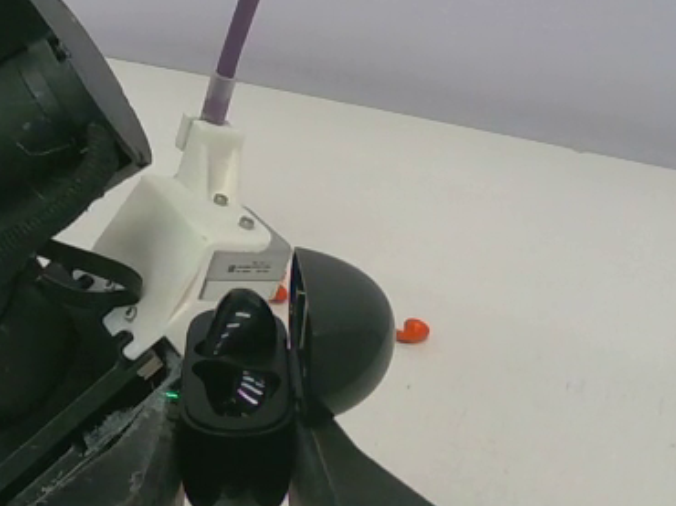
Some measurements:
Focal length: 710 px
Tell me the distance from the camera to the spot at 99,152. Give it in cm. 18.1cm
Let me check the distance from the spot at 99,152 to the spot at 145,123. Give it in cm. 47.9cm
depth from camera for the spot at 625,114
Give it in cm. 60.5cm
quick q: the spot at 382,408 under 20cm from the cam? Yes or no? No
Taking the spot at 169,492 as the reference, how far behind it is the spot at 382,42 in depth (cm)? 55.0cm
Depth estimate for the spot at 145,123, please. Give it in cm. 63.8cm
